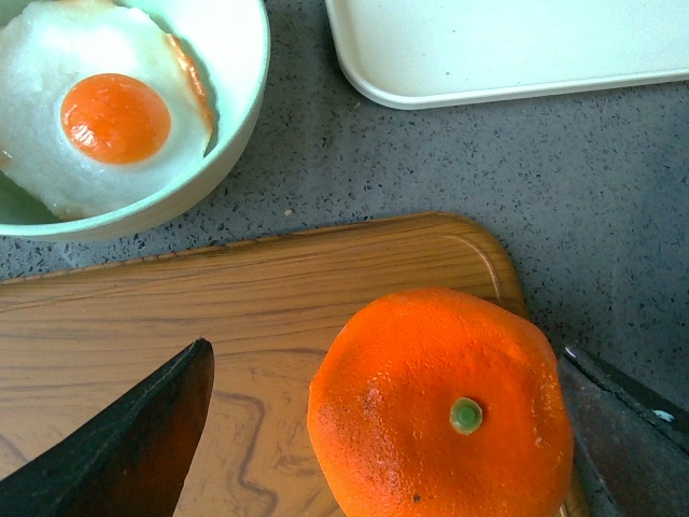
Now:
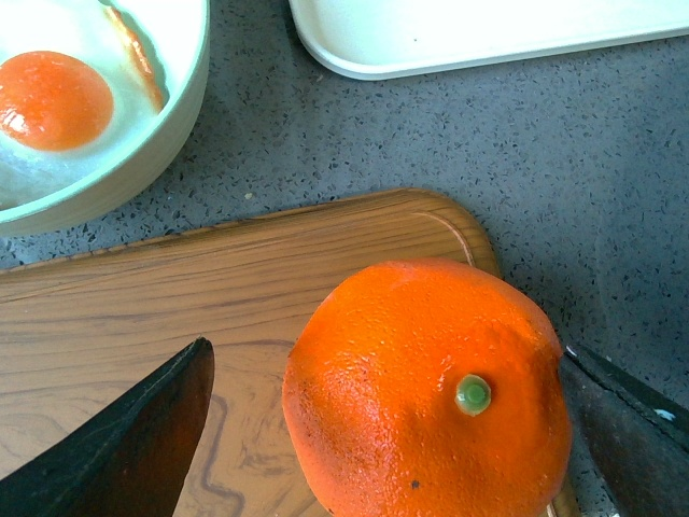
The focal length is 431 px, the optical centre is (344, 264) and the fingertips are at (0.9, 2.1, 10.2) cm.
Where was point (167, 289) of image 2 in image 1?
[213, 296]
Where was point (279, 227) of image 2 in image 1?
[317, 243]
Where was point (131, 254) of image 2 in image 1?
[181, 262]
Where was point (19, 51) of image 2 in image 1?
[91, 73]
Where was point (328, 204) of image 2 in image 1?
[363, 223]
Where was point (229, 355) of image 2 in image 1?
[268, 361]
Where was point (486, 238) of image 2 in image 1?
[509, 262]
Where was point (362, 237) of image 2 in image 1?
[394, 256]
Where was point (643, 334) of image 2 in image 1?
[657, 361]
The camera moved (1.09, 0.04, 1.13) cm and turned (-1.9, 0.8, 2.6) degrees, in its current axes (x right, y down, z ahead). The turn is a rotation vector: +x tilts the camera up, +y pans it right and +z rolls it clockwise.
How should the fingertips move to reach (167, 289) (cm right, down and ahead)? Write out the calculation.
Match in image 1: (213, 296)
Lens distortion: small
Without the rotation = (213, 296) rotated by (1.9, -0.8, -2.6) degrees = (208, 288)
Disparity in x = 208 - 167 = 41 px
Pixels from centre = 208 - 344 = -136 px
Depth = (focal length * move right - pixels from centre * move ahead) / disparity = (431 * 1.09 - (-136) * 1.13) / 41 = (469.79 - (-153.68)) / 41 = 623.47 / 41 = 15.2 cm
Right of the camera = (x - centre x) * depth / focal length = (167 - 344) * 15.2 / 431 = -6.2 cm
Down from the camera = (y - centre y) * depth / focal length = (289 - 264) * 15.2 / 431 = 0.9 cm
From the fingertips = (right, down, depth) - fingertips = (-6.2, 0.9, 15.2) - (0.9, 2.1, 10.2) = (-7.1, -1.2, 5.0) cm
Between the fingers? no
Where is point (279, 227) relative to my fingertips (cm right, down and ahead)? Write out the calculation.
Match in image 1: (317, 243)
Lens distortion: small
Without the rotation = (317, 243) rotated by (1.9, -0.8, -2.6) degrees = (310, 230)
Disparity in x = 310 - 279 = 31 px
Pixels from centre = 310 - 344 = -34 px
Depth = (focal length * move right - pixels from centre * move ahead) / disparity = (431 * 1.09 - (-34) * 1.13) / 31 = (469.79 - (-38.42)) / 31 = 508.21 / 31 = 16.4 cm
Right of the camera = (x - centre x) * depth / focal length = (279 - 344) * 16.4 / 431 = -2.5 cm
Down from the camera = (y - centre y) * depth / focal length = (227 - 264) * 16.4 / 431 = -1.4 cm
From the fingertips = (right, down, depth) - fingertips = (-2.5, -1.4, 16.4) - (0.9, 2.1, 10.2) = (-3.4, -3.5, 6.2) cm
Between the fingers? no
